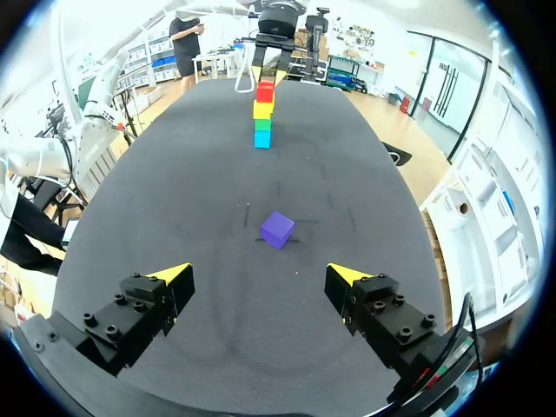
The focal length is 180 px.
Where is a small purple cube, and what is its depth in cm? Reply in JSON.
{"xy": [276, 229], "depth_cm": 21.2}
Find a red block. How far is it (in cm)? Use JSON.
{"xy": [265, 89], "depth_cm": 28.5}
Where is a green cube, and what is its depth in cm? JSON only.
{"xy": [261, 125], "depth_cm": 33.0}
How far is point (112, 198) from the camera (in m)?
0.267
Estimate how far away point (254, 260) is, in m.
0.219
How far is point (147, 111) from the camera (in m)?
2.320
